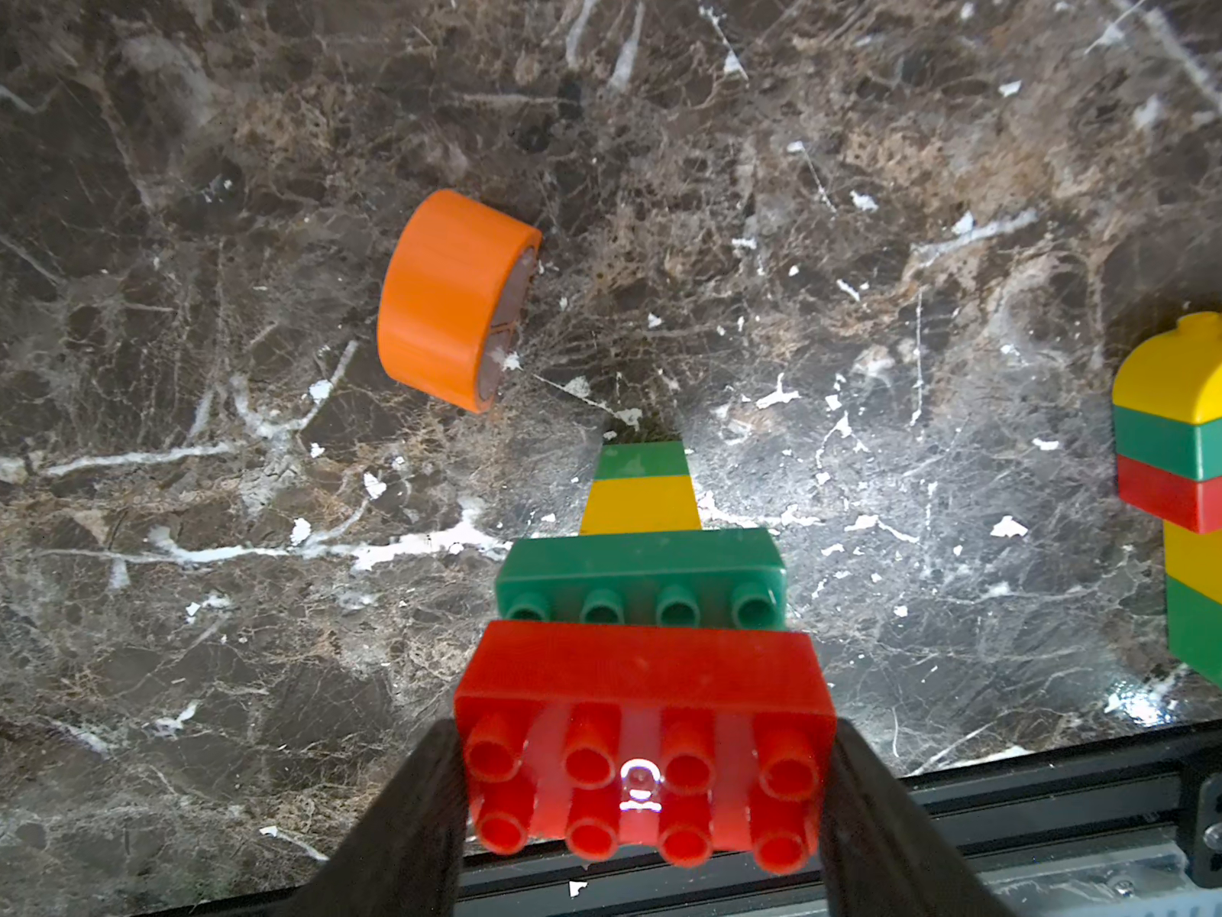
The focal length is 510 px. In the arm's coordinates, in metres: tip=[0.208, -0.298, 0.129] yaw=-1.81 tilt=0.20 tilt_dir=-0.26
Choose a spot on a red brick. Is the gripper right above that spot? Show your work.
Red brick: pixel (643, 682)
Going straight down, the gripper lands at: (637, 750)
Offset right in the picture ≈ 0.001 m
Offset up in the picture ≈ 0.017 m
Picture right, in the arm's axes = (cos(yaw), sin(yaw)) = (cos(-1.81), sin(-1.81)) = (-0.237, -0.972)
Picture up, in the arm's axes = (-sin(yaw), cos(yaw)) = (0.972, -0.237)
Move = offset right * picture right + offset up * picture up = 0.001 * (-0.237, -0.972) + 0.017 * (0.972, -0.237) = (0.016, -0.005) m
Goal = tip + move = (0.208, -0.298) + (0.016, -0.005) = (0.224, -0.303) m
Distance to move = sqrt(0.016^2 + (-0.005)^2) = 0.017 m
Lined up (within 0.02 m)? 0.017 < 0.02, so yes
